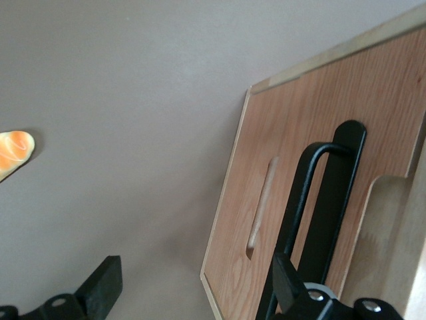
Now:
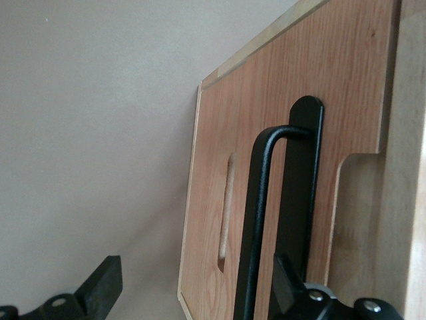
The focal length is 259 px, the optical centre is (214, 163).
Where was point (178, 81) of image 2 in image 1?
[230, 83]
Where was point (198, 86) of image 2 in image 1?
[247, 89]
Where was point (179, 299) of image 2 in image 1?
[201, 278]
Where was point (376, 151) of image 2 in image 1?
[405, 176]
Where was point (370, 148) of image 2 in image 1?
[401, 172]
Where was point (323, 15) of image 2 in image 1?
[379, 53]
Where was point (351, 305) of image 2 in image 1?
on the gripper
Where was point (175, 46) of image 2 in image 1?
[232, 51]
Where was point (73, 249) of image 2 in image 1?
[119, 218]
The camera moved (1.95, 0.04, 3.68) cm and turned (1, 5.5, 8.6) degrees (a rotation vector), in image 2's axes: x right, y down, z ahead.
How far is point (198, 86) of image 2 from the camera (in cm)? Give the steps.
Same point in image 1: (247, 89)
Lens distortion: small
With the camera's turn undone = (247, 89) rotated by (-1, -5.5, -8.6) degrees = (211, 92)
Shift in x = 211 − 198 = 13 px
Pixels from centre = 211 − 214 = -3 px
Depth = (focal length × move right − pixels from centre × move ahead) / shift = (259 × 1.95 − (-3) × 3.68) / 13 = (505.05 − (-11.04)) / 13 = 516.09 / 13 = 39.7 cm
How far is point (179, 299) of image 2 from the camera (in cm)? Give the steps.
Same point in image 1: (201, 278)
Lens distortion: small
With the camera's turn undone = (201, 278) rotated by (-1, -5.5, -8.6) degrees = (194, 287)
Shift in x = 194 − 179 = 15 px
Pixels from centre = 194 − 214 = -20 px
Depth = (focal length × move right − pixels from centre × move ahead) / shift = (259 × 1.95 − (-20) × 3.68) / 15 = (505.05 − (-73.6)) / 15 = 578.65 / 15 = 38.6 cm
